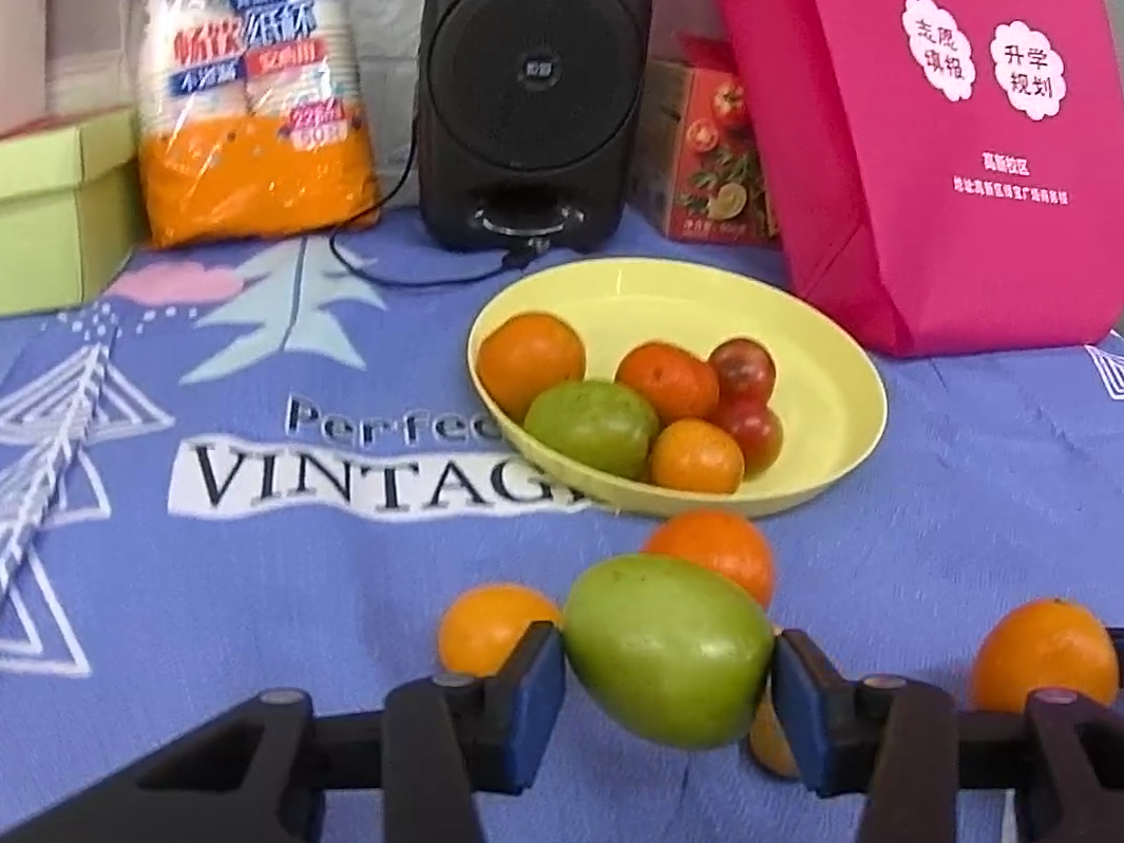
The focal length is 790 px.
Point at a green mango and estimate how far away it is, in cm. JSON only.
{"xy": [668, 651], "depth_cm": 13.4}
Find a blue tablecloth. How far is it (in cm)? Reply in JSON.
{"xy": [112, 603], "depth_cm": 19.2}
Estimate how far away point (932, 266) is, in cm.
40.0
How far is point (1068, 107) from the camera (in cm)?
46.7
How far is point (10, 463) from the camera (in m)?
0.223
